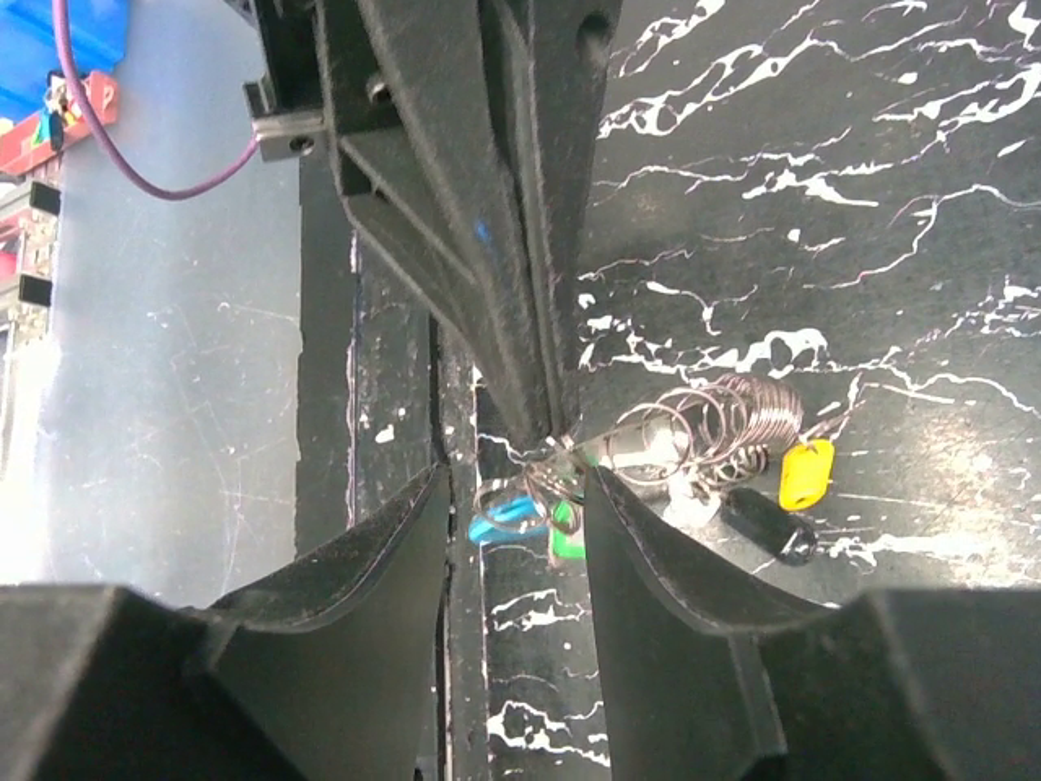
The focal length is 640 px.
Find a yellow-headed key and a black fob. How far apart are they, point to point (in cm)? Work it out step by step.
Yellow-headed key: at (805, 472), depth ≈ 29.2 cm
Black fob: at (757, 521), depth ≈ 31.3 cm
Difference across the image ≈ 3.0 cm
Depth difference = 31.3 − 29.2 = 2.1 cm
Total distance = √(difference across the image² + depth difference²) = √(3.0² + 2.1²) = 3.7 cm
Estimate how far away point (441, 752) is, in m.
0.38
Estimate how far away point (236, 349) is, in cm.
52.1
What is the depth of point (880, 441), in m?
0.29
